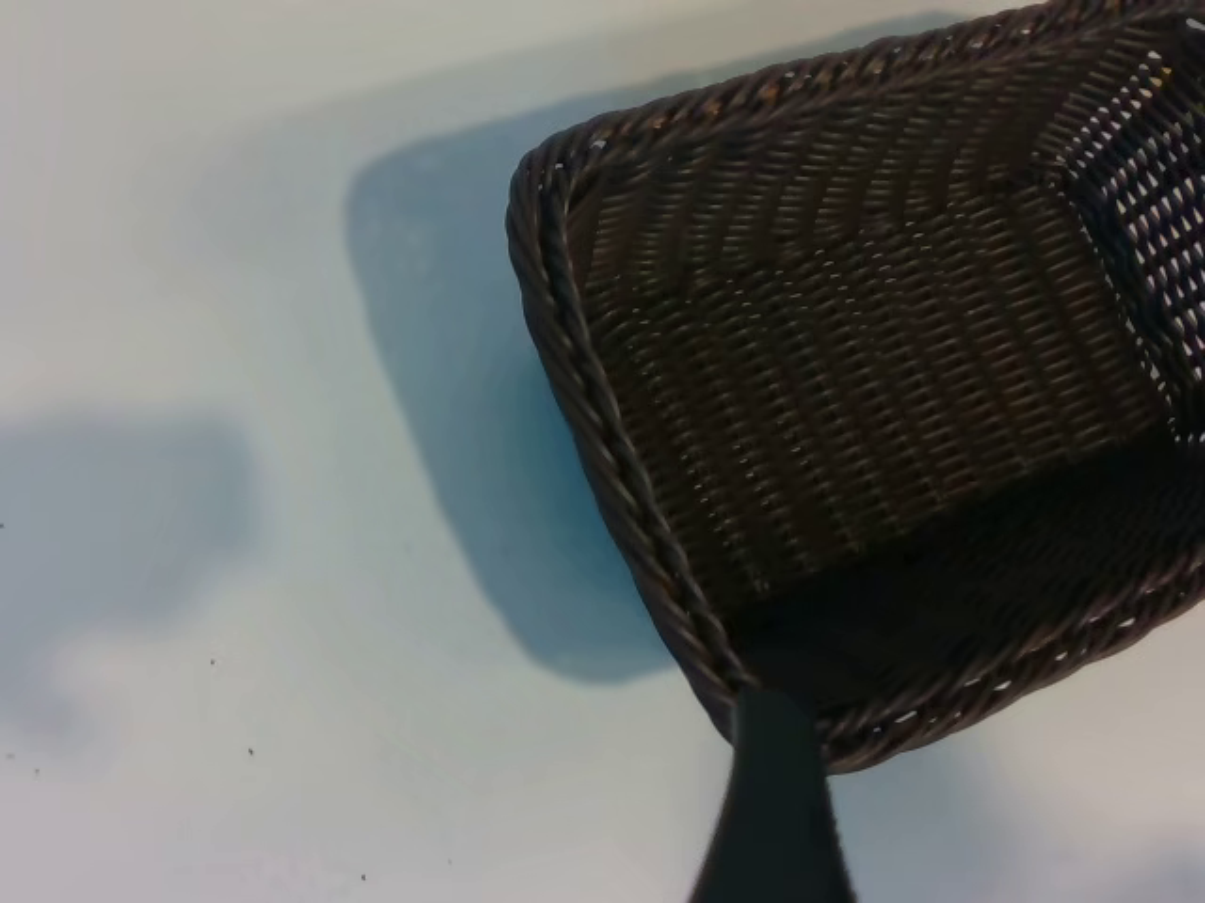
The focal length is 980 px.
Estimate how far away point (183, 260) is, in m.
0.340
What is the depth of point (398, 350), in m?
0.357
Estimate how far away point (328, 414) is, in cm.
34.3
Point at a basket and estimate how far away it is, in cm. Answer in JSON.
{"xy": [863, 305], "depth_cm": 40.4}
